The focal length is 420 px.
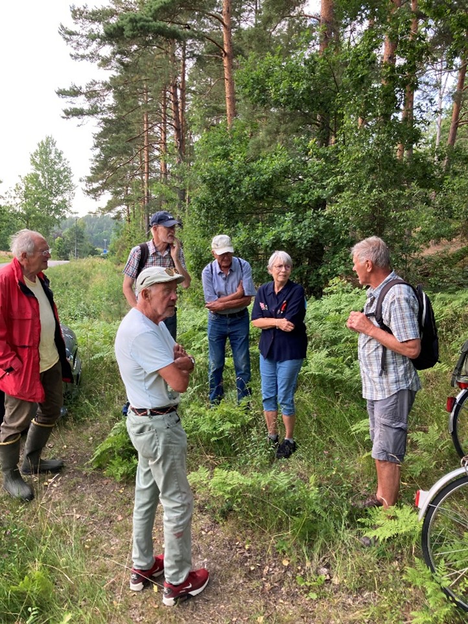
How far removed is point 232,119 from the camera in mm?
12820

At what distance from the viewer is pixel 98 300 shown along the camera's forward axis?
16938 millimetres

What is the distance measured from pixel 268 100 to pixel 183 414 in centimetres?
850

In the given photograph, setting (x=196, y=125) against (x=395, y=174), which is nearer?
(x=395, y=174)

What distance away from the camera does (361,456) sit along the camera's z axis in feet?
11.7

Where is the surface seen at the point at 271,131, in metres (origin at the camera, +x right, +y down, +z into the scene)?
(1.05, -5.10, 11.82)

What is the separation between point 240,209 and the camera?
10.1 m

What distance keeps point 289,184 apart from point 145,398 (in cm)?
836

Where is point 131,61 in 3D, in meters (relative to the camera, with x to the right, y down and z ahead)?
(-3.54, -8.64, 14.42)

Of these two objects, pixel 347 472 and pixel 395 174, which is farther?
pixel 395 174

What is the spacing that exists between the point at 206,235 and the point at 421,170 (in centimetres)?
513

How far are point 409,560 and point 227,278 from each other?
9.84 feet

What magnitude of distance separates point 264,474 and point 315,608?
1102 mm

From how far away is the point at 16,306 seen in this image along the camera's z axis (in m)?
3.51

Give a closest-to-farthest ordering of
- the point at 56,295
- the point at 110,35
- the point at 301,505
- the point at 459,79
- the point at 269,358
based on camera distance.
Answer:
the point at 301,505, the point at 269,358, the point at 110,35, the point at 459,79, the point at 56,295

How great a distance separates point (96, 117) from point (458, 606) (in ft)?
74.1

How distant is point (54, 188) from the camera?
2132 inches

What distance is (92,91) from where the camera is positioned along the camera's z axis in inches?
736

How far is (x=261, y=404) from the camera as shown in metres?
4.63

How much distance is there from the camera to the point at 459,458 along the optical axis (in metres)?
3.46

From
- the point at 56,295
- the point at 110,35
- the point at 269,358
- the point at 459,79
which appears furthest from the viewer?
the point at 56,295

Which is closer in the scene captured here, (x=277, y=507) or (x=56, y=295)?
(x=277, y=507)

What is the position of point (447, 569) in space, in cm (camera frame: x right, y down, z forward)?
(122, 147, 240)
